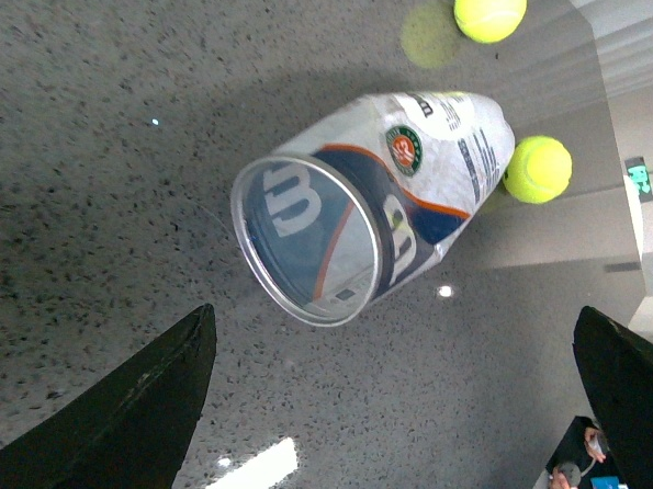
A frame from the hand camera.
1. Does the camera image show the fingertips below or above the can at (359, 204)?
below
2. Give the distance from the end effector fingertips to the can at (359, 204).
0.067m
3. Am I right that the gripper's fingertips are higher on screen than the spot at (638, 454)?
yes
